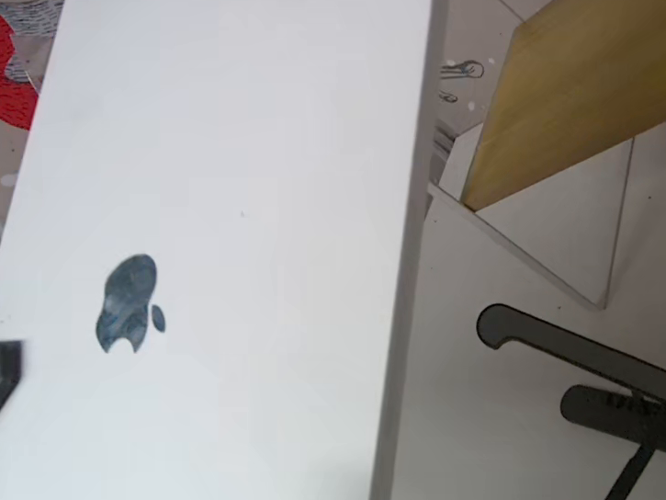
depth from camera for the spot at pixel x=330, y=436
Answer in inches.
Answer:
Somewhere near 5.4in.
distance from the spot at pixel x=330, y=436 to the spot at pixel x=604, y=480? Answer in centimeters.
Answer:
Estimated: 37.7cm.
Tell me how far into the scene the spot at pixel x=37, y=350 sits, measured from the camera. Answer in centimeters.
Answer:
23.0cm or so.
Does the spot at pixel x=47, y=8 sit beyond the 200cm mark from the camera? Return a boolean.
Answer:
False
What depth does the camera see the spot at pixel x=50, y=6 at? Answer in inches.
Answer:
About 31.9in from the camera.
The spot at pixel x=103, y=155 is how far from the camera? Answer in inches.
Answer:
The spot at pixel x=103, y=155 sits about 9.1in away.
